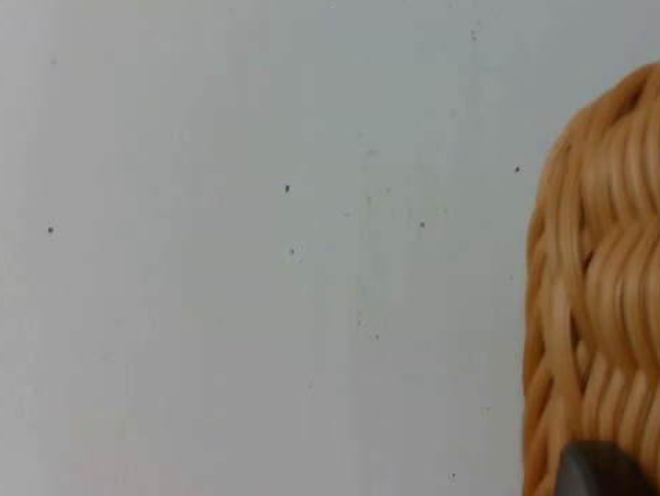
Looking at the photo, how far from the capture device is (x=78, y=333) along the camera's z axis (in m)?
0.179

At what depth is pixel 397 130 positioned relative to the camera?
0.675 ft

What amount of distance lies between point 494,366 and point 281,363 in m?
0.058

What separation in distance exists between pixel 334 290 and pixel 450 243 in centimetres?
3.3

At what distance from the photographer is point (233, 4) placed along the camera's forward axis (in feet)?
0.625

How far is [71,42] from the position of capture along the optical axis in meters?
0.178

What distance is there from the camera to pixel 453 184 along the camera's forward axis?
212mm

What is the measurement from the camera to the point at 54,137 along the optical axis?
0.578ft

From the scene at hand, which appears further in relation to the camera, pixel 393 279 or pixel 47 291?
pixel 393 279

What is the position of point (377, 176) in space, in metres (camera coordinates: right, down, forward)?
(0.011, -0.017, 0.204)

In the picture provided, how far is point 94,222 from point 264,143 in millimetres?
42

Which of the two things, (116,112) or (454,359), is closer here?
(116,112)

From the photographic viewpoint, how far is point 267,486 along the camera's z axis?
0.645ft

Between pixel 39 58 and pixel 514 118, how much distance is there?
11.5cm

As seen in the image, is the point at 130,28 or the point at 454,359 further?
the point at 454,359

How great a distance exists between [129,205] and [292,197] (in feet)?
0.122

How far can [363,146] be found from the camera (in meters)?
0.202

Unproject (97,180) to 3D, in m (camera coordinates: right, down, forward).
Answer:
(-0.049, -0.014, 0.180)

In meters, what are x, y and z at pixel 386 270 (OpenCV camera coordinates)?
(0.014, 0.006, 0.206)

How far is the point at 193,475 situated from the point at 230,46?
0.315 ft

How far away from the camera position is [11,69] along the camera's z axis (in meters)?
0.174
